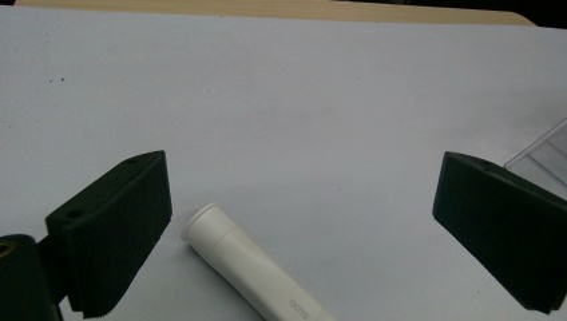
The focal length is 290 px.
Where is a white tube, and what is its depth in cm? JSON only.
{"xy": [254, 266], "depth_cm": 14.3}
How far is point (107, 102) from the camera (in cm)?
21.5
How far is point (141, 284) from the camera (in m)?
0.150
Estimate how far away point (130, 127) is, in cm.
20.6
